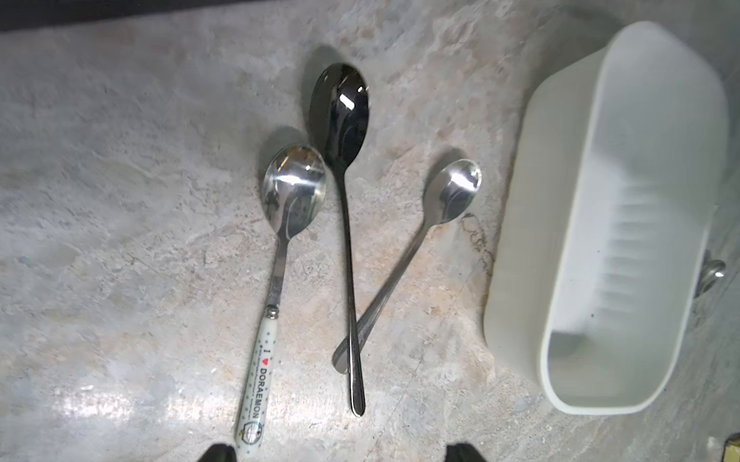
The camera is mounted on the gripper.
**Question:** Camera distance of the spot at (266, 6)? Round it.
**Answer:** 8 inches.

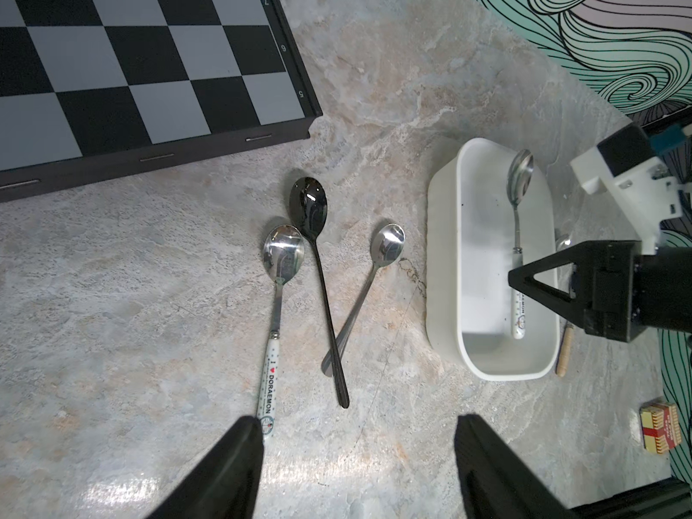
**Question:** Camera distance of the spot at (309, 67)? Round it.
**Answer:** 13 inches.

